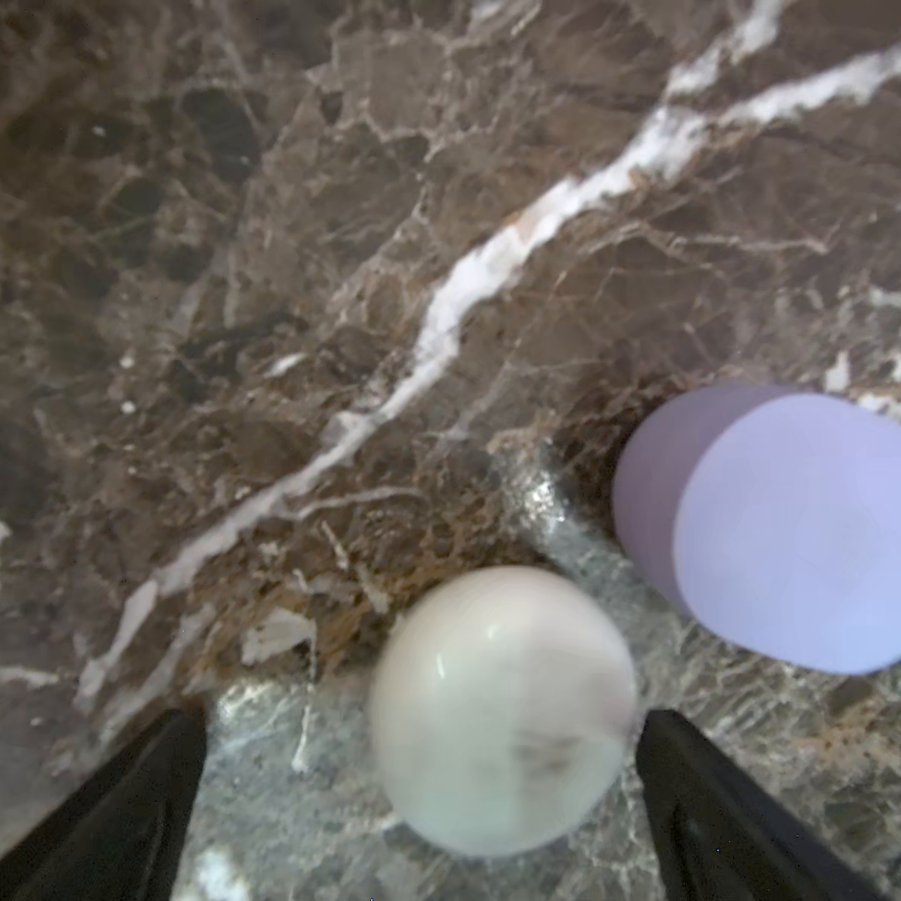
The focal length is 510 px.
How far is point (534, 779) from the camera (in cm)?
8.5
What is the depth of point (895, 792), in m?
0.131
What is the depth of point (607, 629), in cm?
8.5
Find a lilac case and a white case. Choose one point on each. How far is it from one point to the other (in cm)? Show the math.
Lilac case: at (799, 531), depth ≈ 8.0 cm
White case: at (498, 709), depth ≈ 8.3 cm
Offset in the image plane ≈ 5.5 cm
Depth offset = 8.3 − 8.0 = 0.3 cm
Total distance = √(offset in the image plane² + depth offset²) = √(5.5² + 0.3²) = 5.5 cm
